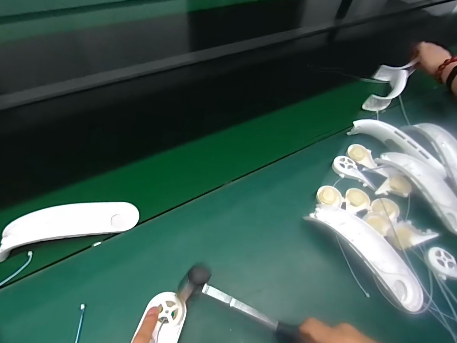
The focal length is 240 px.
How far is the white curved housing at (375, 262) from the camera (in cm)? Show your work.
Endpoints: (316, 205), (423, 303)
Real size ≈ 23.0 cm
Size in the image = √((423 − 316)² + (303 − 205)²) = 145 px
Distance from the camera = focal length × real size / size in the image = 240 × 23.0 / 145 = 38.1 cm
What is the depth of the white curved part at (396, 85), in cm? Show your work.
Endpoints: (362, 109), (417, 59)
Real size ≈ 20.3 cm
Size in the image = √((417 − 362)² + (109 − 59)²) = 74 px
Distance from the camera = focal length × real size / size in the image = 240 × 20.3 / 74 = 65.8 cm
